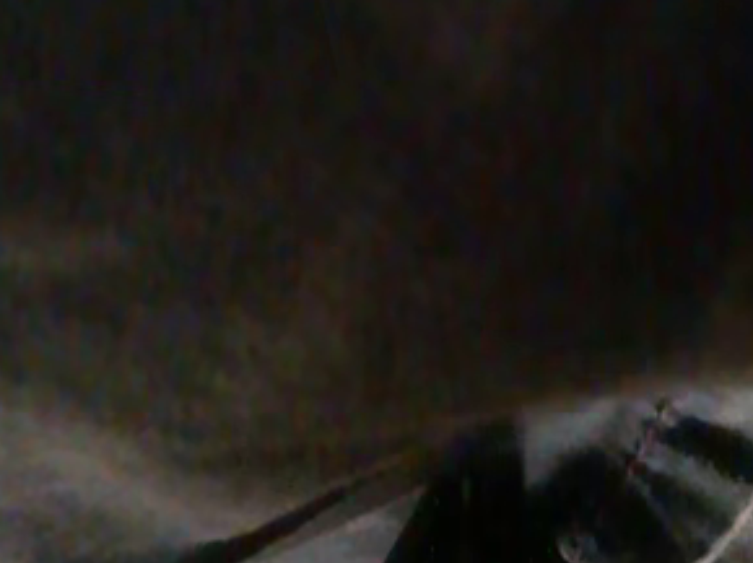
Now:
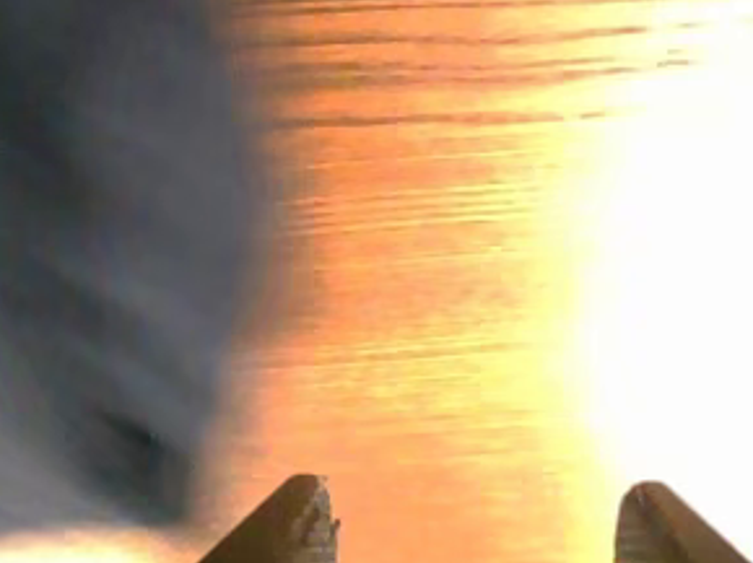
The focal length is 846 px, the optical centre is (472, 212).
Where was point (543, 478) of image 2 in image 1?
out of view
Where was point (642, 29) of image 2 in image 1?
out of view
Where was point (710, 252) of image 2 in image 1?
out of view
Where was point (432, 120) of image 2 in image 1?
out of view
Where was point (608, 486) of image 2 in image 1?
out of view
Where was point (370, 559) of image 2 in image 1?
out of view
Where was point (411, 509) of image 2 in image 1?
out of view
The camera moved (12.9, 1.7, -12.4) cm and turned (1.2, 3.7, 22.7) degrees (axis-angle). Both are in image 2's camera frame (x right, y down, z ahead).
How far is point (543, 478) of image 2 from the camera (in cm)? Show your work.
Match in image 1: out of view, so can't triangulate
Depth by eye ≈ 27.3 cm
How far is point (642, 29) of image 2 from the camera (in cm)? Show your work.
Match in image 1: out of view, so can't triangulate
Depth by eye ≈ 19.1 cm
